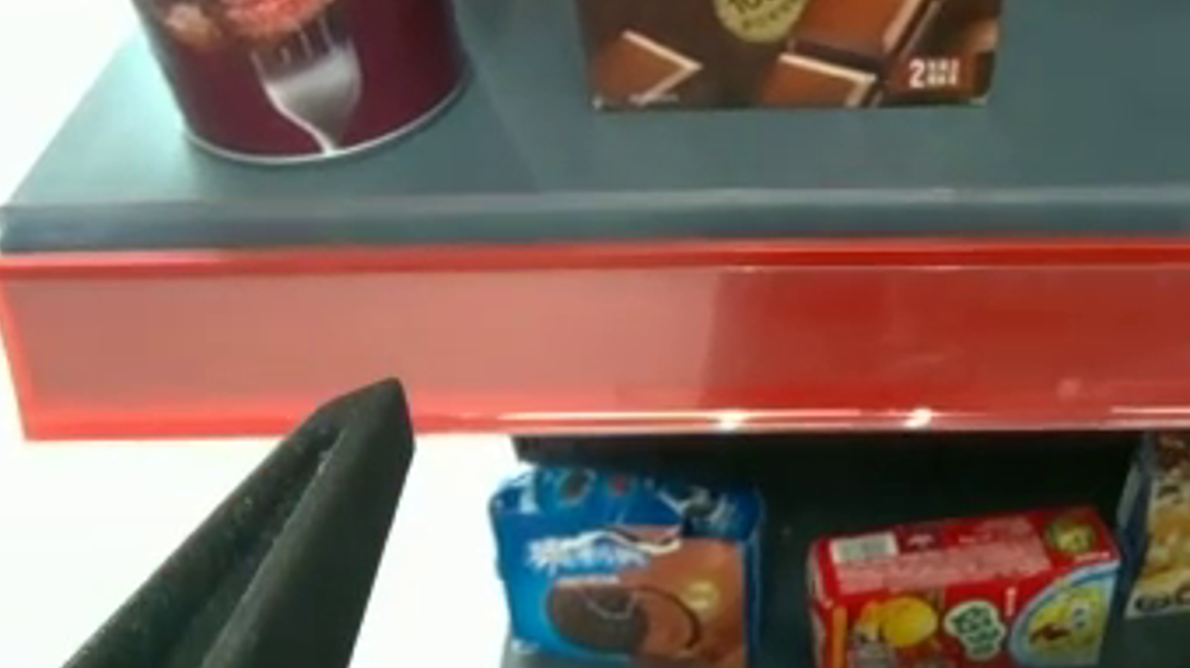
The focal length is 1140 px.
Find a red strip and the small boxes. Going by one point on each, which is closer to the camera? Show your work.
Red strip: at (939, 327), depth ≈ 23.4 cm
Small boxes: at (957, 610), depth ≈ 56.9 cm
Comparison: 23.4 < 56.9
Answer: red strip
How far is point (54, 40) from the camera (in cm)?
203.7
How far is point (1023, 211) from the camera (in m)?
0.232
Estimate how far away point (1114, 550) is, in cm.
56.5
